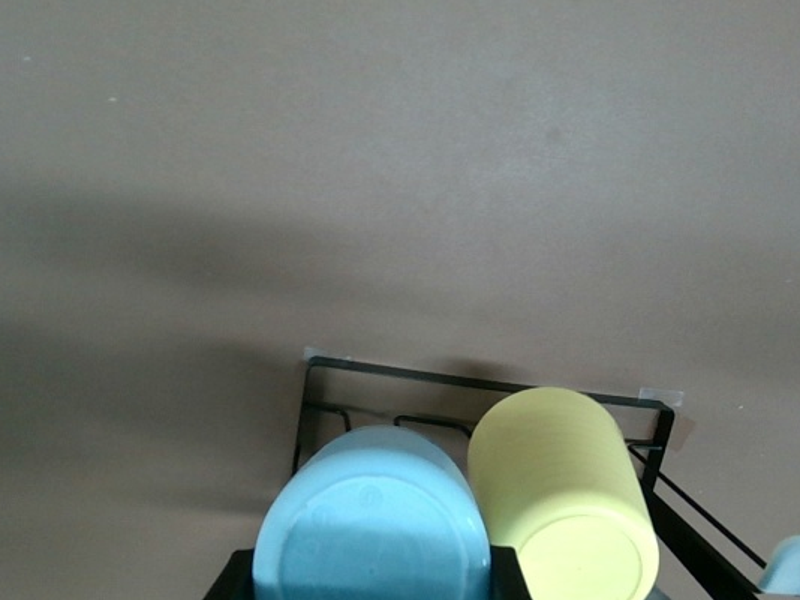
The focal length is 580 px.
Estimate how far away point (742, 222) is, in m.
0.35
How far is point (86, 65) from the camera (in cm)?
27.8
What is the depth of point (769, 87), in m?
0.33
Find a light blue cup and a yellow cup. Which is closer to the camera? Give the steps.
Light blue cup: at (375, 579), depth ≈ 13.8 cm
Yellow cup: at (565, 497), depth ≈ 19.1 cm
Comparison: 13.8 < 19.1
Closer to the camera: light blue cup
